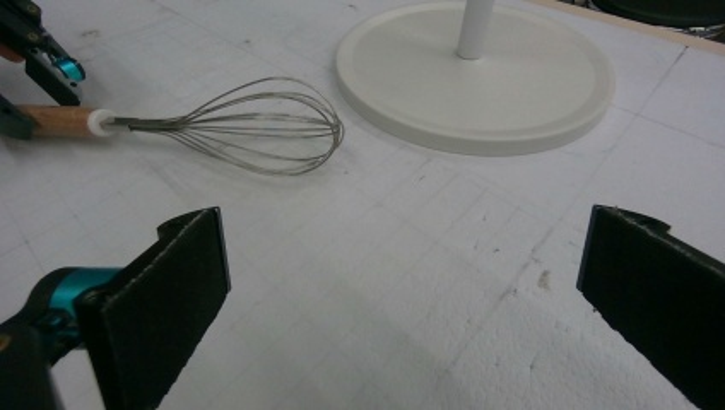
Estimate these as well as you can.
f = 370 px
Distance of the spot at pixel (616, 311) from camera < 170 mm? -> yes
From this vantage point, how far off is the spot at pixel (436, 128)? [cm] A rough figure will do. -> 23 cm
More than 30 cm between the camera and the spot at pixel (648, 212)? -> no
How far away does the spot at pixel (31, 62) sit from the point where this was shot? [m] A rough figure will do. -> 0.23 m
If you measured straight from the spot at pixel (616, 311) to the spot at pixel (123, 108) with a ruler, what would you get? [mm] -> 313 mm
